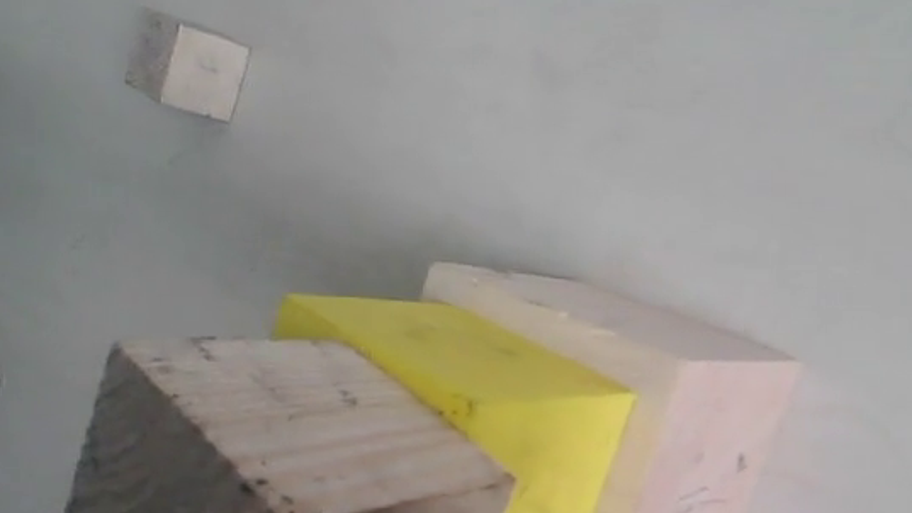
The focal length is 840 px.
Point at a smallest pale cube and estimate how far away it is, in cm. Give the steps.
Location: (191, 68)
Opposite edges: (174, 105), (200, 28)
Apparent span = √((200 - 174)² + (105 - 28)²) = 81 px
Physical span ≈ 3.9 cm
Depth = focal length · physical span / apparent span = 840 · 3.9 / 81 = 40.4 cm
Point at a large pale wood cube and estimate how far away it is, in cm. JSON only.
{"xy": [714, 391], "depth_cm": 20.8}
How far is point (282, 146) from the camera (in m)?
0.415
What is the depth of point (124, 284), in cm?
51.7
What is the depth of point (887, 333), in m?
0.234
